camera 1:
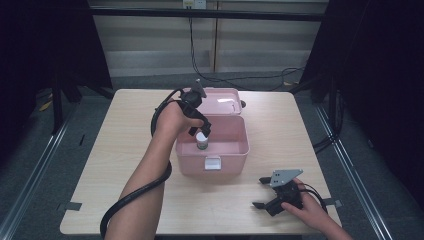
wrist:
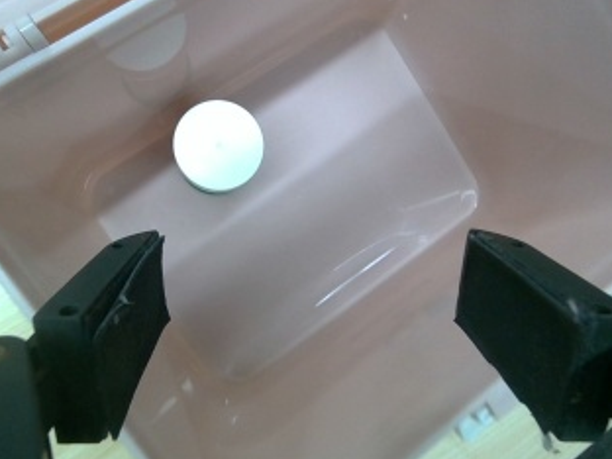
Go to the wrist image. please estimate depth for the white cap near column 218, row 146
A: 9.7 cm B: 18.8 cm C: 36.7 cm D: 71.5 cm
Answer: B
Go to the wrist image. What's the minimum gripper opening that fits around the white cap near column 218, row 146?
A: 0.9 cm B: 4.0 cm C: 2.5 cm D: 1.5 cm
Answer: B
